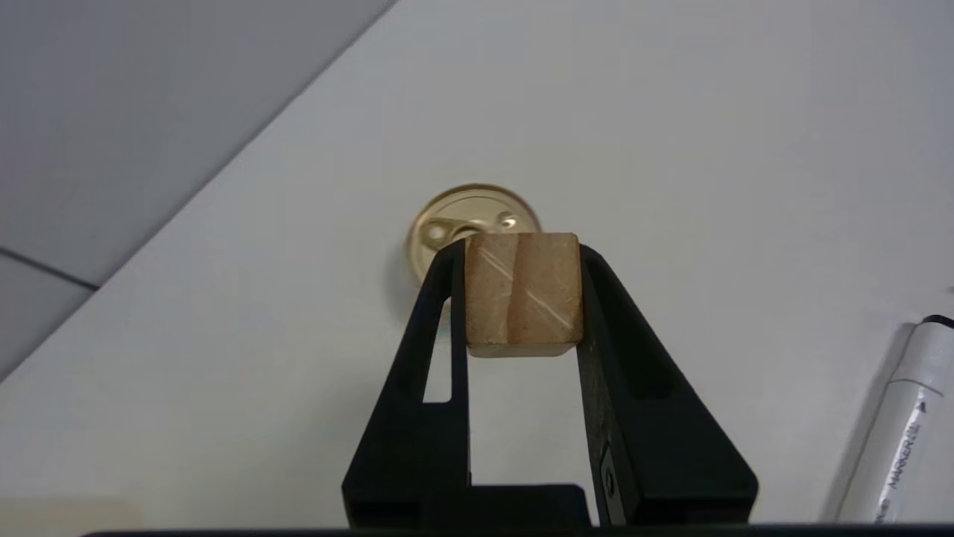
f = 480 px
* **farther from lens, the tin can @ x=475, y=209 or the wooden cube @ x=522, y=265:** tin can
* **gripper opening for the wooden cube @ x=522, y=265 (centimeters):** 2.4
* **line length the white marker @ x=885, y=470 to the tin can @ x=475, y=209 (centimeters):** 20.7
